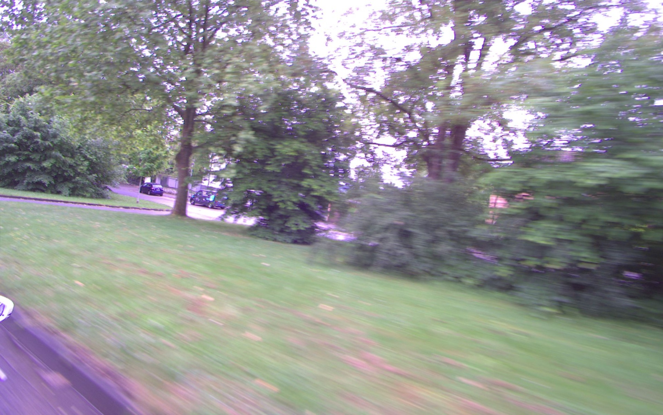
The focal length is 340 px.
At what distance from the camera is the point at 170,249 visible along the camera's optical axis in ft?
24.9

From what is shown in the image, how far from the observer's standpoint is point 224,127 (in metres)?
13.6

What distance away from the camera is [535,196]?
7163 millimetres

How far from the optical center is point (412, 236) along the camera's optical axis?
8489 millimetres

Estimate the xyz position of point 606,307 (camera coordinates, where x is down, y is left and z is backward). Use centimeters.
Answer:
(143, -451, -561)

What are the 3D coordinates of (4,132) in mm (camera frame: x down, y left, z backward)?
(-5377, 21855, -22670)

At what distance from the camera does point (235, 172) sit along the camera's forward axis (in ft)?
39.4

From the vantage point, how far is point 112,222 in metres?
10.8

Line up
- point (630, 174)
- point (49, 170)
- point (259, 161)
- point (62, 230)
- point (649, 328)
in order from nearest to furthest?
1. point (630, 174)
2. point (649, 328)
3. point (62, 230)
4. point (259, 161)
5. point (49, 170)

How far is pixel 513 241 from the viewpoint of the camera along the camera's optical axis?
670cm

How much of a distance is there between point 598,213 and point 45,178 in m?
30.7

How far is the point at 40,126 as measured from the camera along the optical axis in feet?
78.5

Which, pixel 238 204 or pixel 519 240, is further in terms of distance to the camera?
pixel 238 204

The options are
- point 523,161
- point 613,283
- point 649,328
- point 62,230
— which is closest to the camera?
point 649,328

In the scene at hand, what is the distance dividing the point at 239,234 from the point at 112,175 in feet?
68.6

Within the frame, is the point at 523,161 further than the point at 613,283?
Yes

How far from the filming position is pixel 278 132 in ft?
45.3

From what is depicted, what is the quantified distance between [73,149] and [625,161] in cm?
3154

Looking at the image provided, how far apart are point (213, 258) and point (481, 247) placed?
5.82 meters

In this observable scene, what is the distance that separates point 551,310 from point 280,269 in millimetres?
4919

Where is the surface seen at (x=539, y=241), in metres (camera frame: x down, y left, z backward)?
(0.38, -3.31, -5.48)

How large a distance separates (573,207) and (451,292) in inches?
98.8

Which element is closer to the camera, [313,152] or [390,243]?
[390,243]
